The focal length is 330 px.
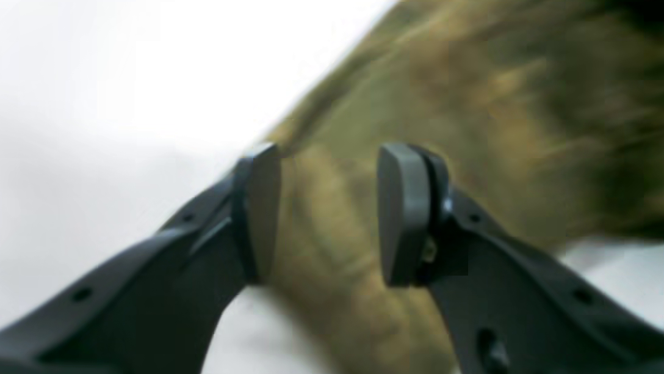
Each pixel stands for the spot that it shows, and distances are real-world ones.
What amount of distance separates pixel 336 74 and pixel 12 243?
9.22 inches

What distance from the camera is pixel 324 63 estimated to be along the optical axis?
0.21 m

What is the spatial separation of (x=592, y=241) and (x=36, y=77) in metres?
0.40

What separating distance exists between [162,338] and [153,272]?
1.4 cm

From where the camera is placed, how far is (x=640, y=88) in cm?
23.3

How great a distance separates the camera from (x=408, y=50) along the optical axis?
8.60 inches

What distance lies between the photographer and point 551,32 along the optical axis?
0.779 feet

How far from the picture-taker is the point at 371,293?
0.21m

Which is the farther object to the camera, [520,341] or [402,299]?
[402,299]

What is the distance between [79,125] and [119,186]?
47mm

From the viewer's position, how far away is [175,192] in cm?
21.0

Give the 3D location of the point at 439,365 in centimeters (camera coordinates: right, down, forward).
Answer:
(7.1, 11.7, 21.7)

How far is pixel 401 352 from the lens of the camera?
0.708 ft

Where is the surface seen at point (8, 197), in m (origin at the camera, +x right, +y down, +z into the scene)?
(-0.209, 0.007, 0.214)

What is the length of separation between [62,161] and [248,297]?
147 mm

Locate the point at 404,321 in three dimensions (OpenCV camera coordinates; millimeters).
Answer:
(48, 87, 216)

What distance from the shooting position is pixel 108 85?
0.21m

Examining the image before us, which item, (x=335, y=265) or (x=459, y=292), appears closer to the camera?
(x=459, y=292)

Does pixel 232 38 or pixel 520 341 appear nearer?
pixel 520 341

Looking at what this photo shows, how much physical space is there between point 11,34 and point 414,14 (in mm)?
261

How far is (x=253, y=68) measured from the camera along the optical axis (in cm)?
20.7
